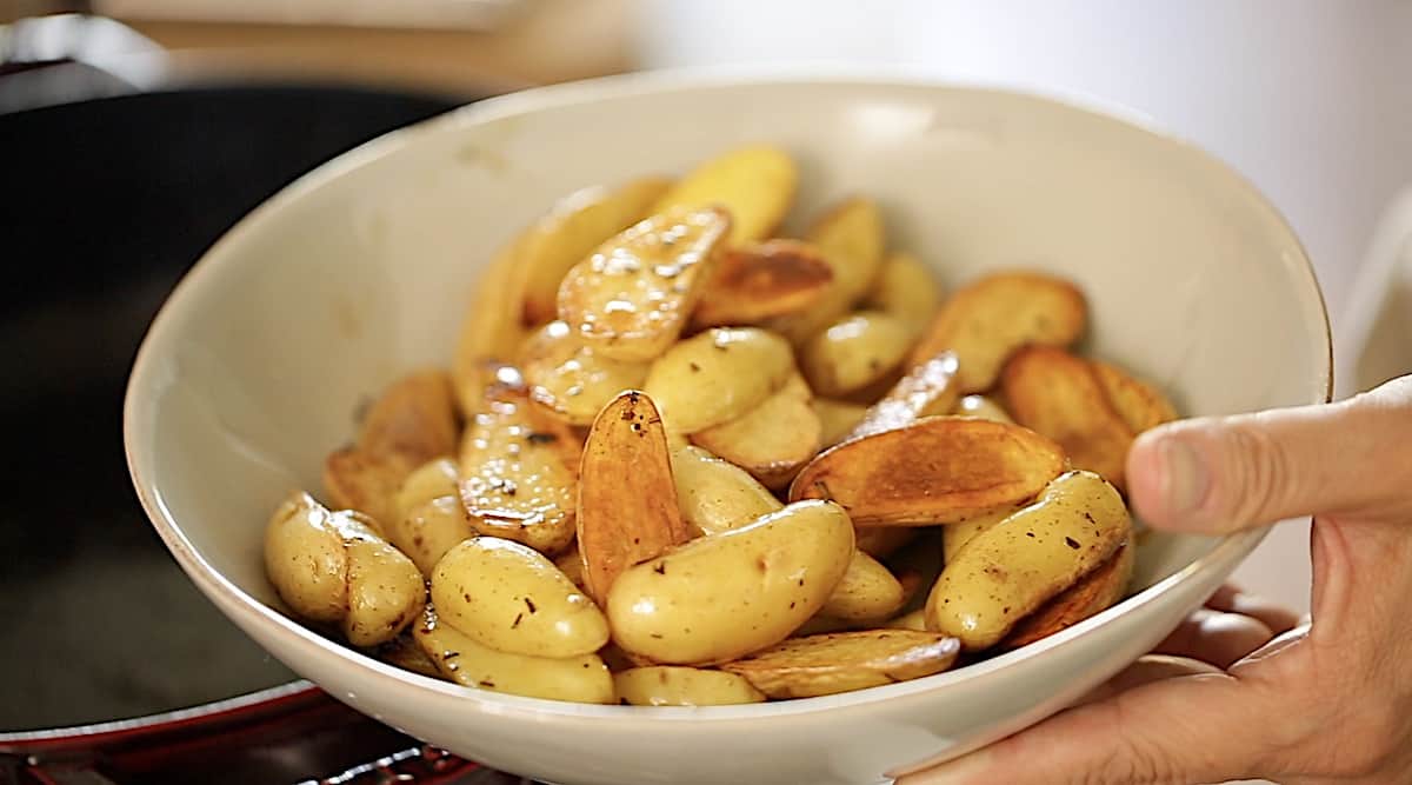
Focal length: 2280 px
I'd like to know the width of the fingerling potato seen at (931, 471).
0.021 m
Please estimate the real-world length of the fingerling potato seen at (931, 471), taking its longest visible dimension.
0.056 m
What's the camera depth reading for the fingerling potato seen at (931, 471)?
0.462 m
